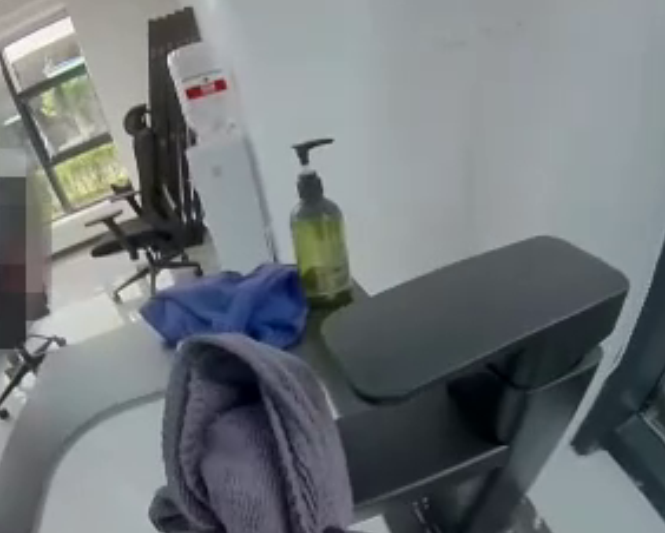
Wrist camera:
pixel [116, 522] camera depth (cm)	21.7
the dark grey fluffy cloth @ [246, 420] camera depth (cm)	9.8
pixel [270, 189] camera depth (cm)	160.8
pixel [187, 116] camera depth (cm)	164.5
